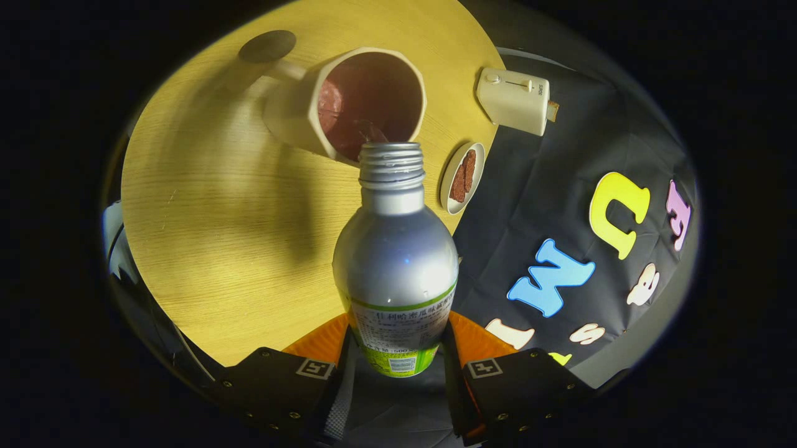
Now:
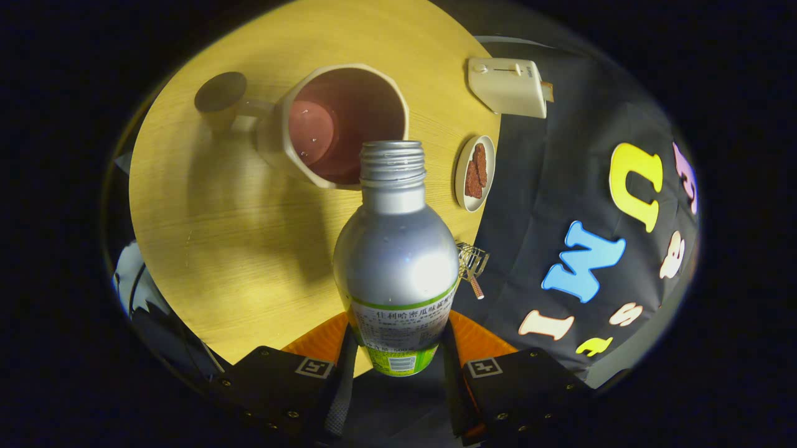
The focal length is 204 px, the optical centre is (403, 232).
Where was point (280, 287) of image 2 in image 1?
[256, 262]
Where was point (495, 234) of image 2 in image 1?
[469, 239]
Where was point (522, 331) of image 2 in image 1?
hidden
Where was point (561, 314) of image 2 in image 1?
[522, 325]
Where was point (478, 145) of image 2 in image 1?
[470, 151]
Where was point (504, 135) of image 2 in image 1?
[496, 146]
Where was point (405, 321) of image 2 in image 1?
moved
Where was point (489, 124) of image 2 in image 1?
[484, 133]
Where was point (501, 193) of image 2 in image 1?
[481, 201]
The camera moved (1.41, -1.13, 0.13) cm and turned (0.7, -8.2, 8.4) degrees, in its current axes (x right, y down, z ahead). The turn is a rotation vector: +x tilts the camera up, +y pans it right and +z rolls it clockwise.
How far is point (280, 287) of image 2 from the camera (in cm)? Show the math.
In image 1: (256, 262)
Lens distortion: too large to triangulate
Estimated depth: about 20.9 cm
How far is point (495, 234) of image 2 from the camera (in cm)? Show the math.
In image 1: (469, 239)
Lens distortion: small
Corrected for the turn = (469, 239) rotated by (-0.7, 8.2, -8.4) degrees = (504, 229)
Shift in x = 504 - 495 = 9 px, too small to triangulate
Estimated depth: about 69.8 cm
